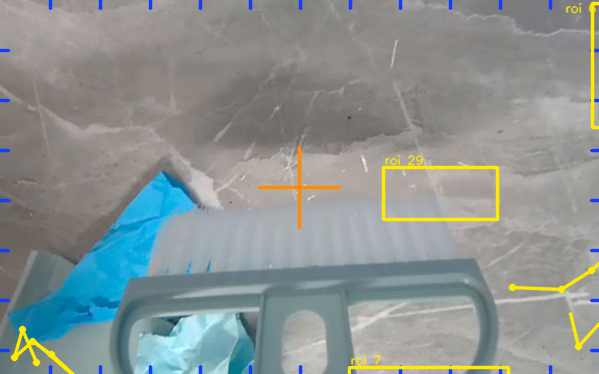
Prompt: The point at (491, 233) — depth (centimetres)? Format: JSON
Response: {"result_cm": 19.7}

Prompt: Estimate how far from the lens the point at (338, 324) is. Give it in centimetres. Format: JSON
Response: {"result_cm": 10.4}

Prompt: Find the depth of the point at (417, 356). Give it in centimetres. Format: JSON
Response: {"result_cm": 20.5}

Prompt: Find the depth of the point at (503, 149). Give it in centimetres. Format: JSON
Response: {"result_cm": 19.4}

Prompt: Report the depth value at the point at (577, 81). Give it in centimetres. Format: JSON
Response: {"result_cm": 18.9}

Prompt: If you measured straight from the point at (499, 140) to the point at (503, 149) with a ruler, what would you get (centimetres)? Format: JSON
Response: {"result_cm": 0.4}

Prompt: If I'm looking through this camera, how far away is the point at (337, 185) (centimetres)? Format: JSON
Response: {"result_cm": 20.5}

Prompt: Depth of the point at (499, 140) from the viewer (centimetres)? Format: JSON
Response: {"result_cm": 19.4}

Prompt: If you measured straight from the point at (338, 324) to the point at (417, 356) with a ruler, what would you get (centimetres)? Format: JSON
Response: {"result_cm": 11.8}

